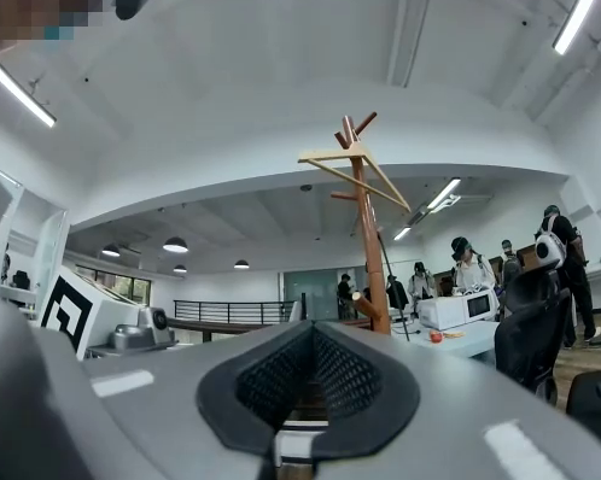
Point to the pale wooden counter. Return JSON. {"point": null}
From this vantage point, how far off is point (356, 82)? [m] Return JSON. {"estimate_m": 1.67}
Of point (366, 74) and point (319, 293), which one is farther from the camera? Return JSON. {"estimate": "point (319, 293)"}
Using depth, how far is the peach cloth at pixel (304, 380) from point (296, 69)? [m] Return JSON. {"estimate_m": null}
